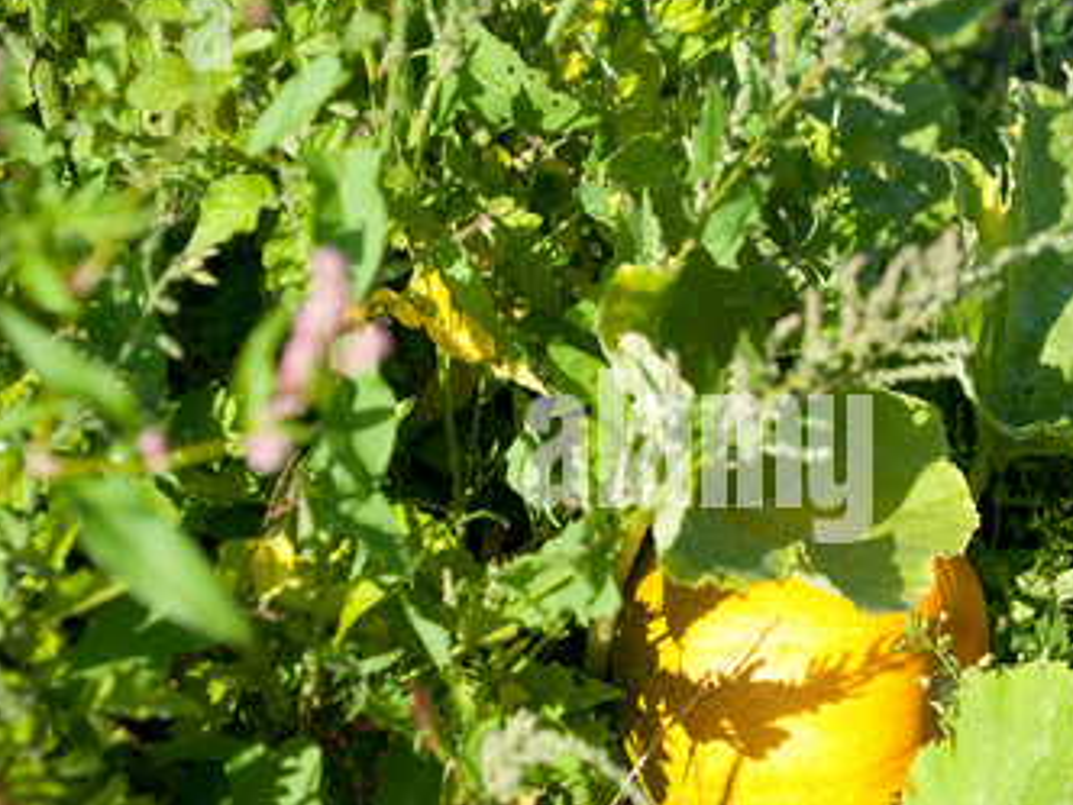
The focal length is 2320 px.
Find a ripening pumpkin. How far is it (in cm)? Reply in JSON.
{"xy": [780, 712], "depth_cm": 142.1}
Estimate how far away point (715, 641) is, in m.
1.43
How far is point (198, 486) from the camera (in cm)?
135.7
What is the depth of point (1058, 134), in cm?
161.4
